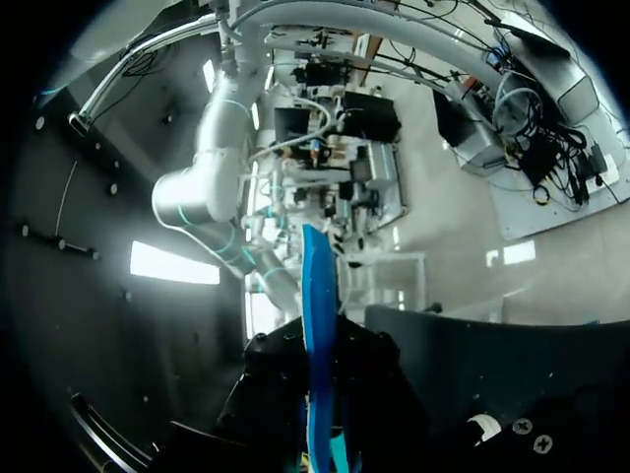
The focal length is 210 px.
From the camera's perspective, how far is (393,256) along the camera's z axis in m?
1.437

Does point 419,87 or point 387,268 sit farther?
point 387,268

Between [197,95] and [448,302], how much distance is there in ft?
15.664

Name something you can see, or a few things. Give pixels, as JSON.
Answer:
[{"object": "insole", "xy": [318, 326]}]

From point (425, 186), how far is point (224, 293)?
514.4cm

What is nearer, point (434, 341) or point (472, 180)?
point (434, 341)

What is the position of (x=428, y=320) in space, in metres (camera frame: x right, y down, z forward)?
(0.218, 0.157, 0.359)

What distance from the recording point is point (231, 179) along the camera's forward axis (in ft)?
1.189

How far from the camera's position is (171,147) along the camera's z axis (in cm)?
241.6

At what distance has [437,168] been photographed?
1.240 meters

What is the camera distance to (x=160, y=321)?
2270mm

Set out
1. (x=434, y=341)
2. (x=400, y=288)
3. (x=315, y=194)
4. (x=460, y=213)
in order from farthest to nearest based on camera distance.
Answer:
(x=315, y=194), (x=400, y=288), (x=460, y=213), (x=434, y=341)

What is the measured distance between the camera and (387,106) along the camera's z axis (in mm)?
1697

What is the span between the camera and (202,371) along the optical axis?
3.163 m

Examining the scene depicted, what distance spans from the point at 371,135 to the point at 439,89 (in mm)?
1601

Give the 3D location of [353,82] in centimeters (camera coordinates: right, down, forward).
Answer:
(57.7, -276.5, 278.4)

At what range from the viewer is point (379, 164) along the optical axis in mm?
1763

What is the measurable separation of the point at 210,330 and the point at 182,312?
1.220 metres
